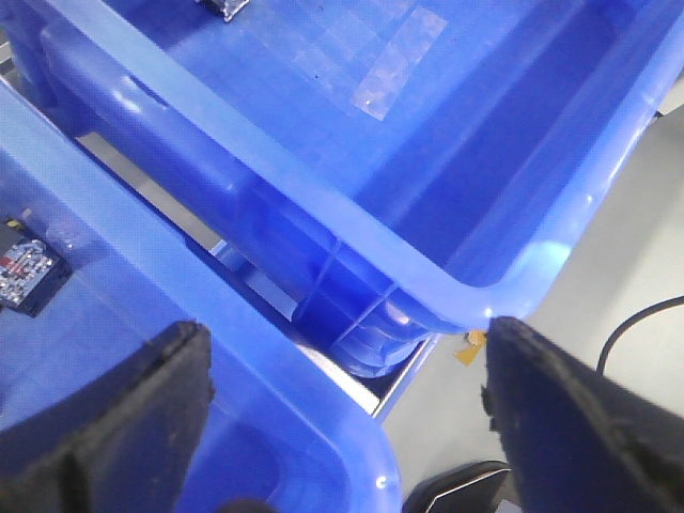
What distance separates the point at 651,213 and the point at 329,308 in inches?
47.84

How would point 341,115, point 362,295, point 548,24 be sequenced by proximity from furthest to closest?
1. point 548,24
2. point 341,115
3. point 362,295

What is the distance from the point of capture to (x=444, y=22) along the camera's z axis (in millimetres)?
456

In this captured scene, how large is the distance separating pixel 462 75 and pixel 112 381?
0.41m

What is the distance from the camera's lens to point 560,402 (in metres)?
0.09

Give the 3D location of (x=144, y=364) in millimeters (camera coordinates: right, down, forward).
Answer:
(-34, 23, 92)

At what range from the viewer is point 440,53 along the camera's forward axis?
0.44 metres

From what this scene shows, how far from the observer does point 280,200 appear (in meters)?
0.21

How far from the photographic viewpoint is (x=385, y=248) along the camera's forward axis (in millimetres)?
188

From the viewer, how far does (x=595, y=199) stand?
0.21 m

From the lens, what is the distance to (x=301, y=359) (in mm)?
168

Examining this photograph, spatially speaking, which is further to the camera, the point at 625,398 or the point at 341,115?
the point at 341,115

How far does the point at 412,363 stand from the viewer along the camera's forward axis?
13.04 inches

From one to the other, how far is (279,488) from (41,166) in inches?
8.03

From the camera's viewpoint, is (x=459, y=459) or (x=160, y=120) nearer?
(x=160, y=120)

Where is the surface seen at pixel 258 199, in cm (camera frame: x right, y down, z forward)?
(-3.5, -1.5, 21.6)

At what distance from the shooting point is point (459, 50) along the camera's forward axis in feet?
1.48

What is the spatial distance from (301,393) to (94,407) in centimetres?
9.1

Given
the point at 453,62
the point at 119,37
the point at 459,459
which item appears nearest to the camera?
the point at 119,37

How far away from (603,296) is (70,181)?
1.18 m

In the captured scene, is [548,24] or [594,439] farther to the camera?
[548,24]

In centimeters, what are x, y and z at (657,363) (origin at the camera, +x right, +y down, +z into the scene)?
(69.8, 28.5, 117.8)

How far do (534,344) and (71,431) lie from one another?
7.9cm
